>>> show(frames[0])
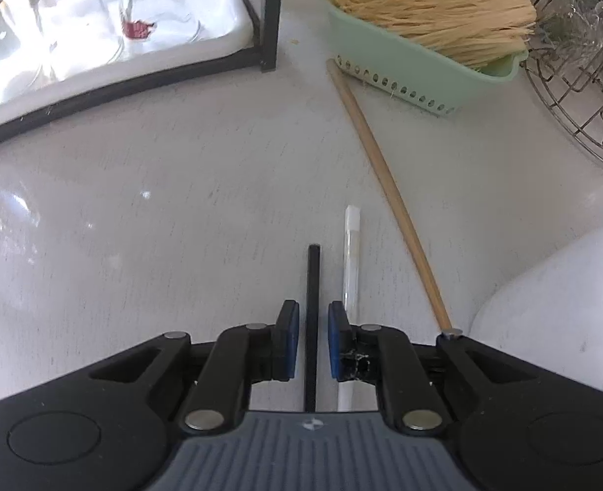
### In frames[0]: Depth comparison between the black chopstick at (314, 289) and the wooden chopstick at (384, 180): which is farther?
the wooden chopstick

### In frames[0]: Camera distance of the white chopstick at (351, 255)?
7.7 inches

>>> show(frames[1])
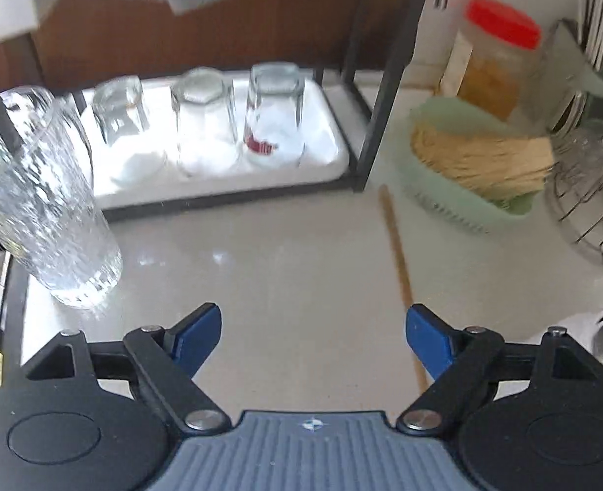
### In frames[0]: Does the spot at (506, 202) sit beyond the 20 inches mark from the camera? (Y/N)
N

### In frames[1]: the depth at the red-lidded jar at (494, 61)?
13.2 inches

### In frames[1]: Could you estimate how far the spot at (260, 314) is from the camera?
10.9 inches

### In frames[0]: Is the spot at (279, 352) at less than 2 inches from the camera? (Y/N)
N

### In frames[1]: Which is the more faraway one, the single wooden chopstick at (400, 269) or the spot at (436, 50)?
the spot at (436, 50)

